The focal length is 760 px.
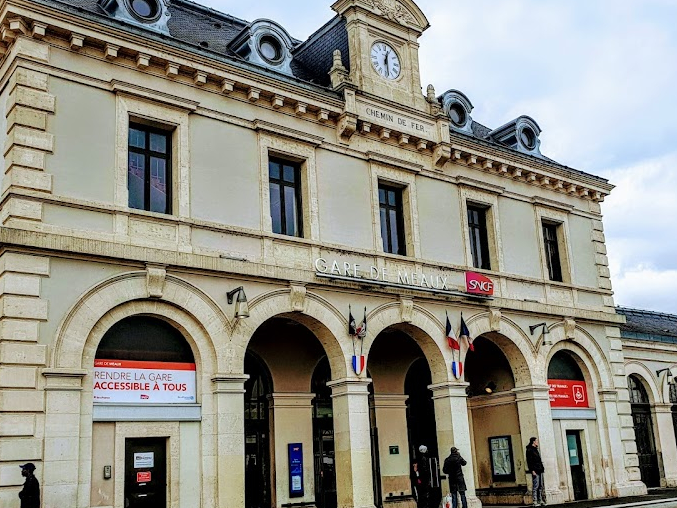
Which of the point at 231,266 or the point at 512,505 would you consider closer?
the point at 231,266

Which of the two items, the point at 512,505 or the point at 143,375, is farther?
the point at 512,505

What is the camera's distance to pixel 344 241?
18877mm

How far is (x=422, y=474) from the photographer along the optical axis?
20973 millimetres

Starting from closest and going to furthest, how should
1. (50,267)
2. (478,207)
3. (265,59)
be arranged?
1. (50,267)
2. (265,59)
3. (478,207)

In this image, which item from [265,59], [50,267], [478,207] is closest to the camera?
[50,267]

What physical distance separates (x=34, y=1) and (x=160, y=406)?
324 inches

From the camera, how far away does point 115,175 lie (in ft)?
52.4

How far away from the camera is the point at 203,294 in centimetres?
1616

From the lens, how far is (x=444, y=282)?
20336 mm

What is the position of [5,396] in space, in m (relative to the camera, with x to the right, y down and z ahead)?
(-5.72, 2.47, 13.45)

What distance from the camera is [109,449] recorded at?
14526mm

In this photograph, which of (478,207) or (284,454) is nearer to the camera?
(284,454)

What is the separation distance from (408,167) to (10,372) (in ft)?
37.0

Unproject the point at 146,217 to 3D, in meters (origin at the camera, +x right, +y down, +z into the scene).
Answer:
(-3.93, -0.74, 16.01)

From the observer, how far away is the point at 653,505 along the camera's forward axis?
17.1 m

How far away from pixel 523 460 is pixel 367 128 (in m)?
10.4

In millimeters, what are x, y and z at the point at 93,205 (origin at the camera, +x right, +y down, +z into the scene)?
(-4808, -944, 15424)

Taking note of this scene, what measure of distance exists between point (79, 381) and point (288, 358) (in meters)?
6.70

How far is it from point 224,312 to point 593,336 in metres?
12.8

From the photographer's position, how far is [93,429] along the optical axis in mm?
14452

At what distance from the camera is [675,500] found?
58.7 ft

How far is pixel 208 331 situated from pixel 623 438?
14.1 metres
